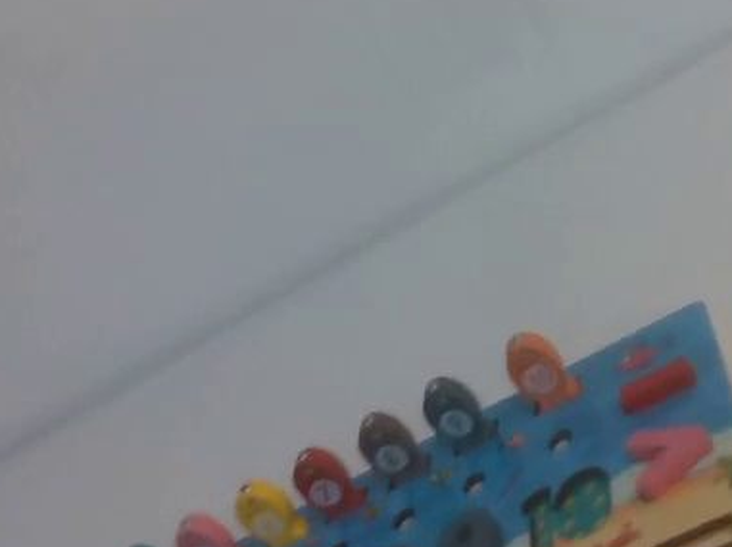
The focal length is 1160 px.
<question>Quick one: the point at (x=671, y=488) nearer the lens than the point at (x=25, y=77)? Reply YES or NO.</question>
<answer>YES</answer>
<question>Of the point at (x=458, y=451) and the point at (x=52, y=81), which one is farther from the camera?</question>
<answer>The point at (x=52, y=81)</answer>
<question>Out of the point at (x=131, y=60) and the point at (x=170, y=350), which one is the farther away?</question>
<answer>The point at (x=170, y=350)</answer>
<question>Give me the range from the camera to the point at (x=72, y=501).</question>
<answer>81.9 cm</answer>
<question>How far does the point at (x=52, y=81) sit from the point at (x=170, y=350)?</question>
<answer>21.8 cm</answer>
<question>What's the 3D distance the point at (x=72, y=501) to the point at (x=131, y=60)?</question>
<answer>30.5 cm</answer>
